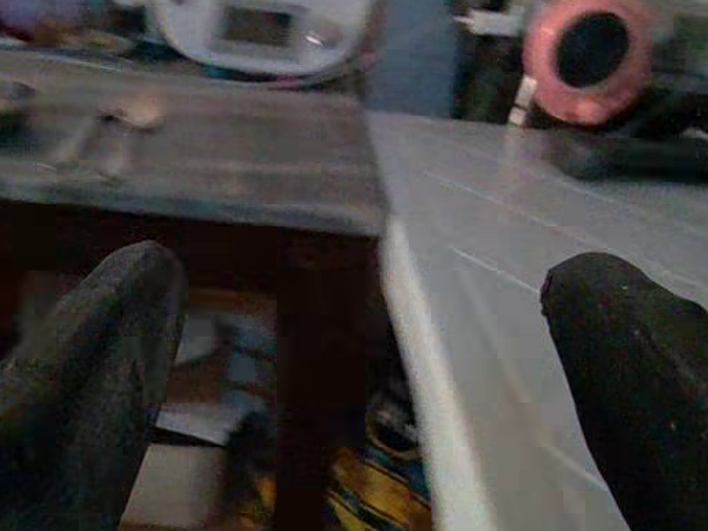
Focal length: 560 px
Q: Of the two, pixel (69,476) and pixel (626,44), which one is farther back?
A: Pixel (626,44)
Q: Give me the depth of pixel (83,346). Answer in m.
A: About 0.066m
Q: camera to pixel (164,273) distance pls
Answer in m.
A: About 0.089m
